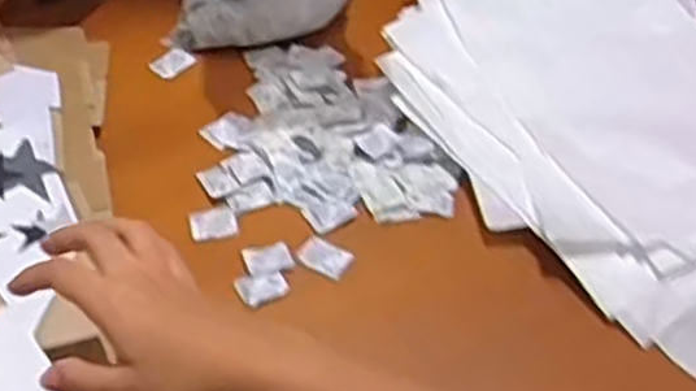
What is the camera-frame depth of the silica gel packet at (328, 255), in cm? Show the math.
Edges: (300, 246), (348, 270)
Physical size parallel to the image plane ≈ 4.5 cm
Apparent size = sqrt((348 - 300)^2 + (270 - 246)^2) = 54 px
Focal length ≈ 960 px
Distance = focal length * physical size / apparent size = 960 * 4.5 / 54 = 80.0 cm
